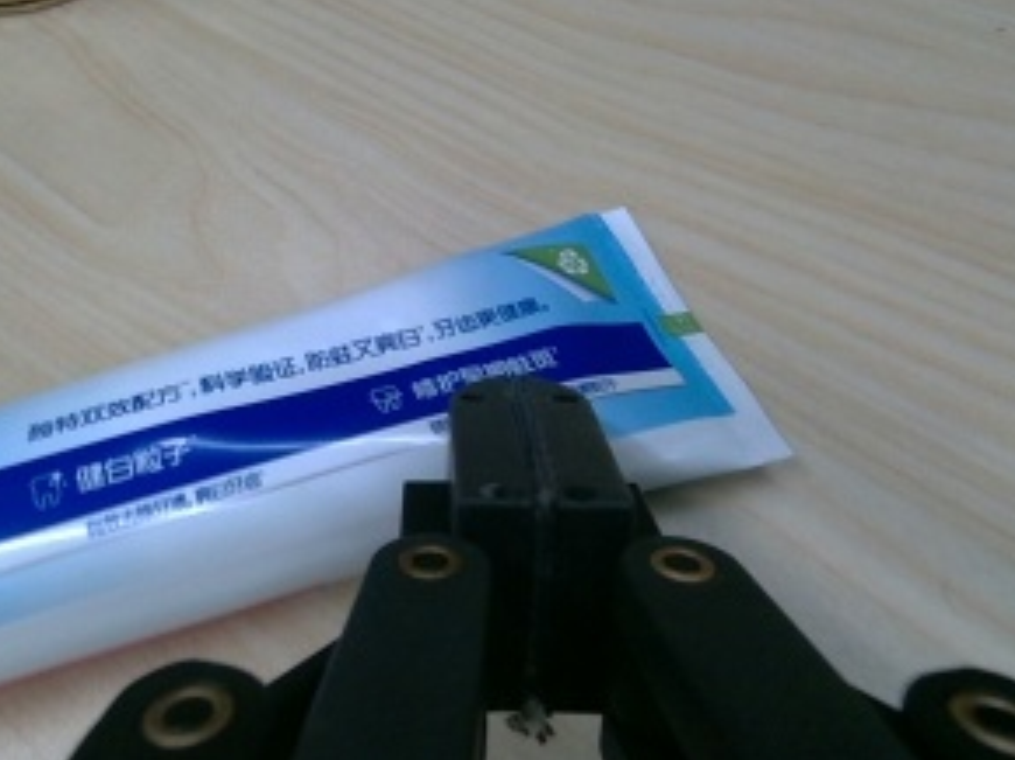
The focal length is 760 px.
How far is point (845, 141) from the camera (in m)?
0.16
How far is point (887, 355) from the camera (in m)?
0.14
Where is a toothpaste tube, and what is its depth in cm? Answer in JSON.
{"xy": [173, 492], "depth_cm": 10.7}
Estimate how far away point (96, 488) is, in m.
0.11
